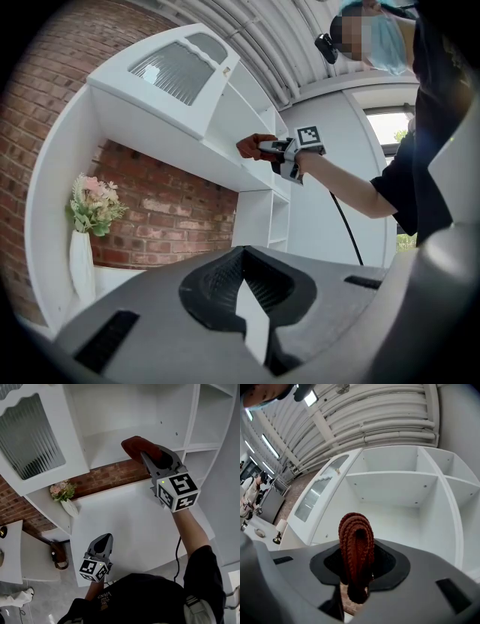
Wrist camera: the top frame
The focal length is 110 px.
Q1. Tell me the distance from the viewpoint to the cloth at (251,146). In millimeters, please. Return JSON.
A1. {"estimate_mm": 357}

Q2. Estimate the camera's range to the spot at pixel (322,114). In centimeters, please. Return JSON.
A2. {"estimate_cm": 108.0}

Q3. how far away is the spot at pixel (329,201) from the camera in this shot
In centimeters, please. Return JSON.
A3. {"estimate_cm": 89.0}

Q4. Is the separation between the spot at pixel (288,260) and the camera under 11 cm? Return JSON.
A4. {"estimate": true}

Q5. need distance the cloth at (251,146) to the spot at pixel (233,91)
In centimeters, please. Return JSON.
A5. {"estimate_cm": 28.3}

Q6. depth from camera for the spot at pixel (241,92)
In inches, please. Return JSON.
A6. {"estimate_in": 24.6}

